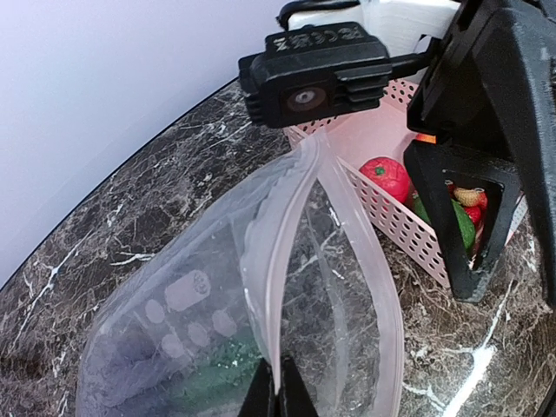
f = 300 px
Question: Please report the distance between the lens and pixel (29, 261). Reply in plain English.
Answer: The camera is 42.4 cm from pixel (29, 261).

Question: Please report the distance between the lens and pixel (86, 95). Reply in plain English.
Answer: The camera is 41.0 cm from pixel (86, 95).

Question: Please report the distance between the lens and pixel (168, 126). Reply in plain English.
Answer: The camera is 56.1 cm from pixel (168, 126).

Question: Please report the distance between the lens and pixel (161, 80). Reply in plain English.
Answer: The camera is 49.6 cm from pixel (161, 80).

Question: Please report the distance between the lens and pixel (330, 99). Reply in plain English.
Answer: The camera is 10.0 cm from pixel (330, 99).

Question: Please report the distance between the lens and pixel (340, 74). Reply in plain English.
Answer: The camera is 8.8 cm from pixel (340, 74).

